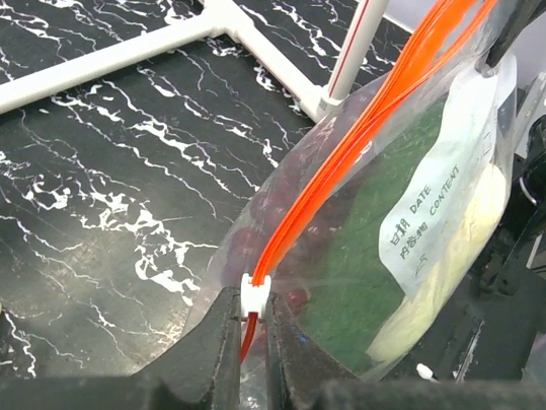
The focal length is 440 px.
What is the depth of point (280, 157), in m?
0.498
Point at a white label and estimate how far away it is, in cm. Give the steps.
Pixel: (420, 222)
Edges: (394, 276), (495, 75)
Span in pixels = √((495 - 394)² + (276 - 75)²) = 225 px
Physical span ≈ 10.0 cm
Distance = focal length × physical span / span in pixels = 440 × 10.0 / 225 = 19.6 cm
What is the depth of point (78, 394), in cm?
3.3
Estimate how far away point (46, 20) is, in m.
0.531
